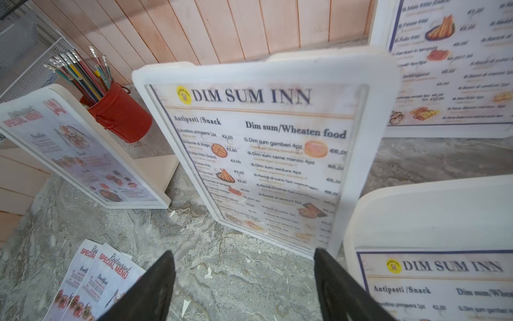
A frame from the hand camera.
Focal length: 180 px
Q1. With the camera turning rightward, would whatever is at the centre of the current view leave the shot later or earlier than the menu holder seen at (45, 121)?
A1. Later.

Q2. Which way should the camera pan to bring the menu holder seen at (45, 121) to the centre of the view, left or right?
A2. Left.

